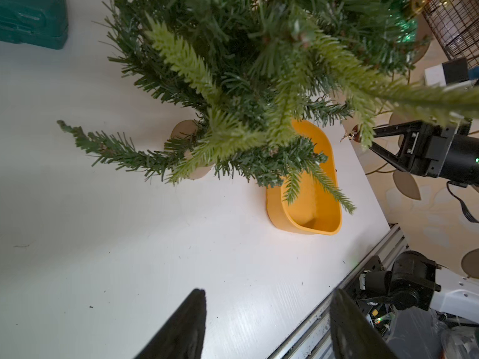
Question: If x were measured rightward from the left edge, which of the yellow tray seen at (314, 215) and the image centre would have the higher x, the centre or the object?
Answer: The object.

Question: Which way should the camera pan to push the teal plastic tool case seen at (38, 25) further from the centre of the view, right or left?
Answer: Right.

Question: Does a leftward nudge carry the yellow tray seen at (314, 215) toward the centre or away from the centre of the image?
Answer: Toward the centre.

